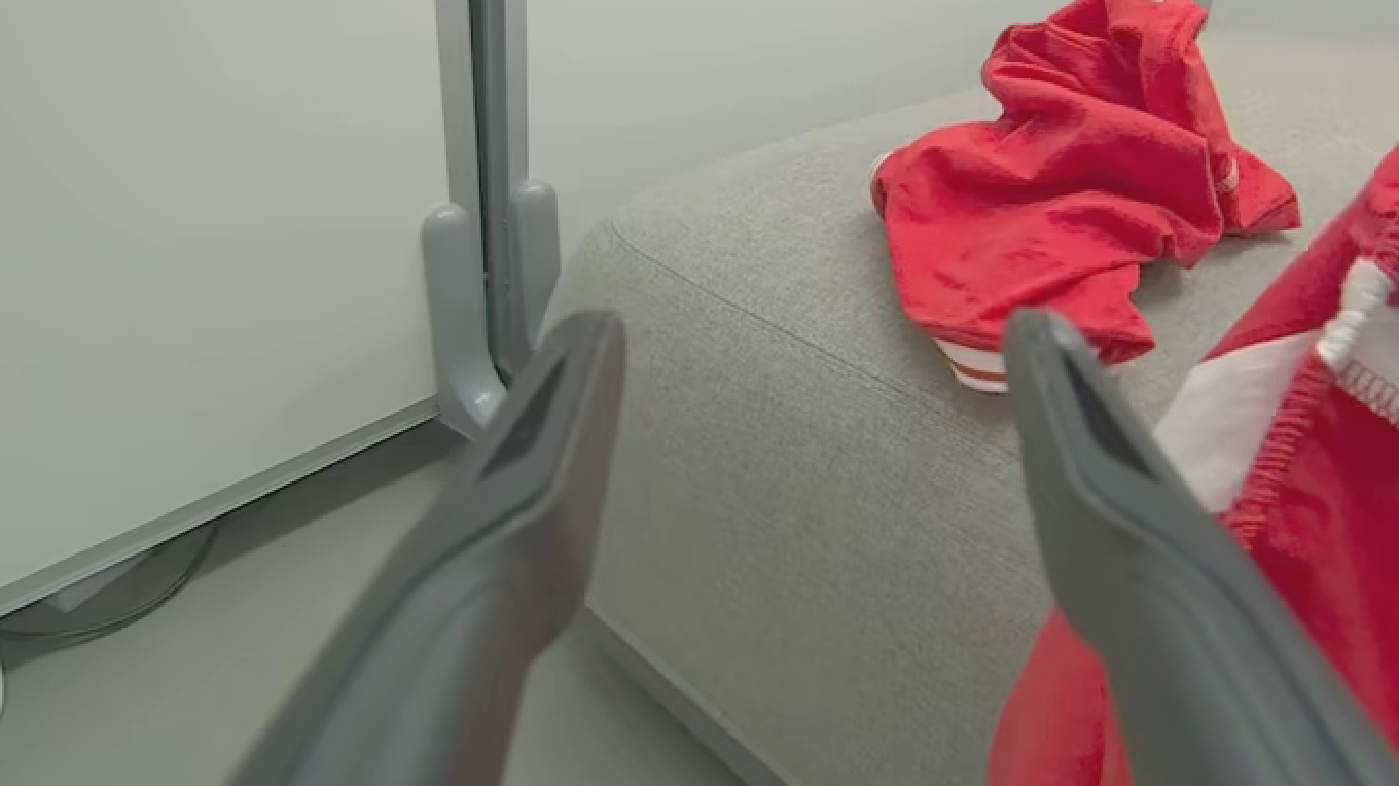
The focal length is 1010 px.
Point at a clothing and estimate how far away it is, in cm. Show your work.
Pixel: (1035, 200)
Edges: (895, 279), (1223, 117)
Size in pixels = √((1223 - 895)² + (279 - 117)²) = 366 px
Real size ≈ 16.6 cm
Depth = focal length × real size / size in pixels = 1010 × 16.6 / 366 = 45.8 cm
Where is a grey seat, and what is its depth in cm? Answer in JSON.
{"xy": [815, 585], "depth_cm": 43.5}
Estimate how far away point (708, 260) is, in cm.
50.4
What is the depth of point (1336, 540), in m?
0.205
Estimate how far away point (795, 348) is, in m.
0.450
